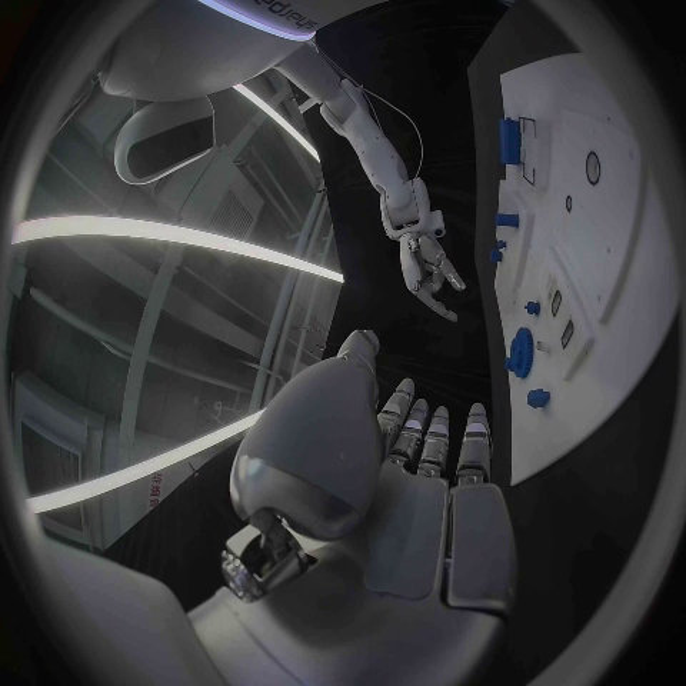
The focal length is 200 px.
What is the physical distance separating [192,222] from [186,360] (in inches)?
47.58

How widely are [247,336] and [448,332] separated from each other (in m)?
2.094

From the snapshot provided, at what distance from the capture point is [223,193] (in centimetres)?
174.9

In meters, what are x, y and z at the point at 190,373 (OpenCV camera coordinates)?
(-1.699, 0.258, 1.737)

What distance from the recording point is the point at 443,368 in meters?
1.078

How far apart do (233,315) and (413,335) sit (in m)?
2.081

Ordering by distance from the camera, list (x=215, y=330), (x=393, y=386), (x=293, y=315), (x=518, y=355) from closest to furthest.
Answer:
(x=518, y=355) → (x=393, y=386) → (x=215, y=330) → (x=293, y=315)

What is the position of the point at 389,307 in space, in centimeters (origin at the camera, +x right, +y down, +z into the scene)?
(32.9, -22.1, 145.3)

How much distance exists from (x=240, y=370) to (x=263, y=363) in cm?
38.1

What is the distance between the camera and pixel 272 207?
7.710 feet

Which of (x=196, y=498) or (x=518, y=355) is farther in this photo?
(x=196, y=498)

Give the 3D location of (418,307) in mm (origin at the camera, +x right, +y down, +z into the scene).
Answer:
(503, -204, 1306)

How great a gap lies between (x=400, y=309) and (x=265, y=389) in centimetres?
178.0

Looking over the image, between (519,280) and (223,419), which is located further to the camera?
(223,419)

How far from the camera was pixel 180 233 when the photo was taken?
38.53 inches

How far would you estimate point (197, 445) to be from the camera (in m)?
1.209

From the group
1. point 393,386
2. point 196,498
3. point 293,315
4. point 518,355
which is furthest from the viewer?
point 293,315

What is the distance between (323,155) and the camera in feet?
3.760

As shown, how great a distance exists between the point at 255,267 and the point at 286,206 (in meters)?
0.877

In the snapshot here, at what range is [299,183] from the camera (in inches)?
101.05

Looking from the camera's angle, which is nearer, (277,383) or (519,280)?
(519,280)

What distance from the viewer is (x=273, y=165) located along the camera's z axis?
214.7 centimetres

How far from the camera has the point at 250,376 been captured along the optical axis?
7.999 ft
